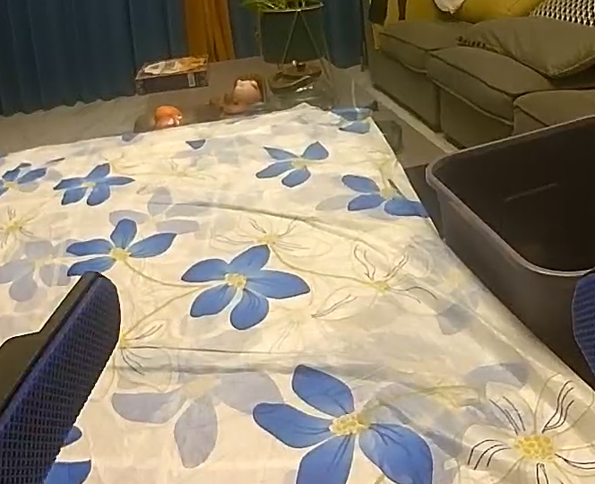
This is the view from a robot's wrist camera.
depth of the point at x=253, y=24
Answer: 324.1 cm
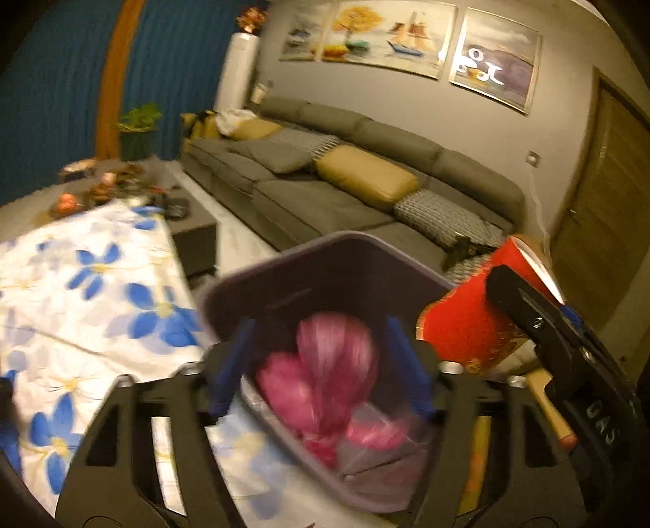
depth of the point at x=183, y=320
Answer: 21.3 cm
